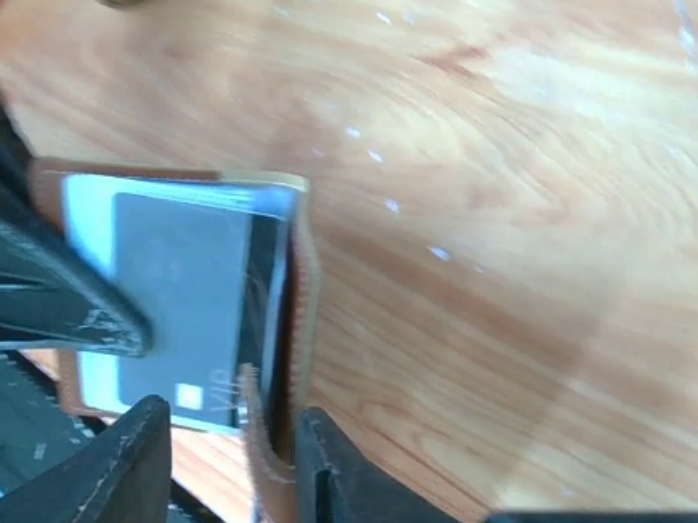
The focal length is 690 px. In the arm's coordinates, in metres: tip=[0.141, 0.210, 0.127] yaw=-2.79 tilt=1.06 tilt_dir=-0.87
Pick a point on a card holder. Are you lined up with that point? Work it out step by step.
Card holder: at (267, 438)
Spot straight below the gripper: (417, 403)
Offset right in the picture ≈ -0.028 m
Offset up in the picture ≈ -0.010 m
Picture right, in the arm's axes = (cos(yaw), sin(yaw)) = (cos(-2.79), sin(-2.79)) = (-0.939, -0.344)
Picture up, in the arm's axes = (-sin(yaw), cos(yaw)) = (0.344, -0.939)
Move = offset right × picture right + offset up × picture up = -0.028 × (-0.939, -0.344) + (-0.010) × (0.344, -0.939) = (0.023, 0.019) m
Target = tip + move = (0.141, 0.210) + (0.023, 0.019) = (0.164, 0.229) m
Length of the move = √(0.023² + 0.019²) = 0.030 m
Lined up (within 0.02 m)? 0.030 ≥ 0.02, so no
